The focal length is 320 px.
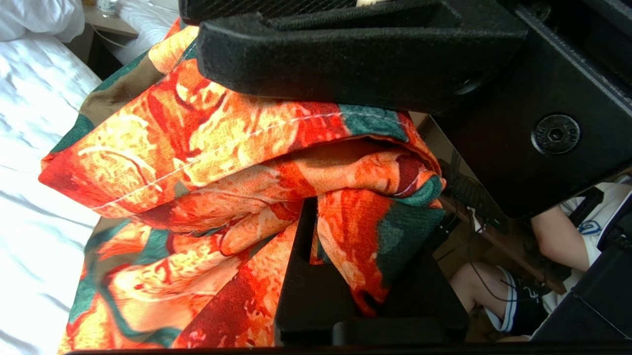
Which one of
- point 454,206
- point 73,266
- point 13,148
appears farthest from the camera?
point 454,206

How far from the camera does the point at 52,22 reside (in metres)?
0.808

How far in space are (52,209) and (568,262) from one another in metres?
1.225

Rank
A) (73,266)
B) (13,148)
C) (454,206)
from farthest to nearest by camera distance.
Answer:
(454,206)
(13,148)
(73,266)

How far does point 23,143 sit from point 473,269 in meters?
1.298

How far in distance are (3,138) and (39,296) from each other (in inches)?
12.76

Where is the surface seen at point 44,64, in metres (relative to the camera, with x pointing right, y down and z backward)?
(-0.645, -0.277, -0.752)

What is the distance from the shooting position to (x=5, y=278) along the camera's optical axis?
0.378 m

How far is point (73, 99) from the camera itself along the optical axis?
70.1 cm

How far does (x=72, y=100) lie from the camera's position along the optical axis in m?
0.696

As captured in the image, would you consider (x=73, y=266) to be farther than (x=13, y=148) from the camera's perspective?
No

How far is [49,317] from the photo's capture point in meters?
0.369

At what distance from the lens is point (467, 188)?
1175mm

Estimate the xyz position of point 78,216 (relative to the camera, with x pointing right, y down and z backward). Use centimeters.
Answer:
(-36.8, 5.7, -48.9)

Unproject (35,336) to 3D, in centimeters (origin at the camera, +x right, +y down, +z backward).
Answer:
(-31.0, 17.3, -34.9)

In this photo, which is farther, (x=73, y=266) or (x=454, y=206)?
(x=454, y=206)

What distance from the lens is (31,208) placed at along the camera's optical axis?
18.17 inches

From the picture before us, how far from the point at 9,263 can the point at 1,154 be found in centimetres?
22.4

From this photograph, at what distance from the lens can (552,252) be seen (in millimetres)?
918

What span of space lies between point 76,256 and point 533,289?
4.191 ft

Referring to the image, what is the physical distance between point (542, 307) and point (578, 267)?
24.3 centimetres

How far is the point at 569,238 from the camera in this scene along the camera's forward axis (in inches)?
35.17
